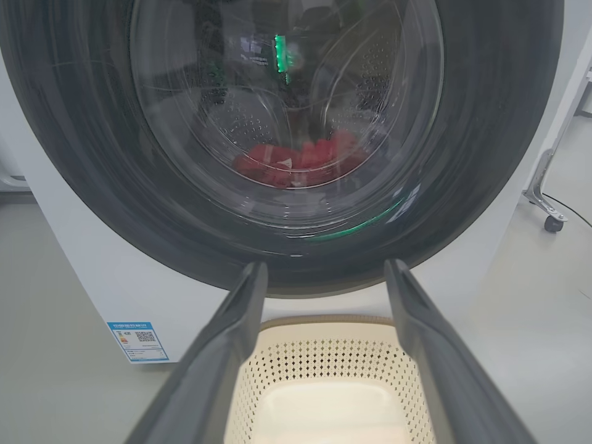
Range to point <270, 380>? Reply in plain English.
It's about 47.1 centimetres away.
please estimate depth for point <102, 228>
Reply in plain English.
Depth: 37.0 centimetres.
What's the distance from my viewpoint to point <15, 133>? Reply in plain English.
Maybe 30.7 centimetres.
Checking: how far is point <531, 227> from my camera right now? Reply in plain English.
Its depth is about 94.8 centimetres.
distance point <513, 130> and point <15, 133>
Reply in plain English.
That's roughly 48.6 centimetres.
Given point <423, 253> and point <513, 130>, return the one closer to the camera. Reply in plain English.
Point <513, 130>, by the look of it.
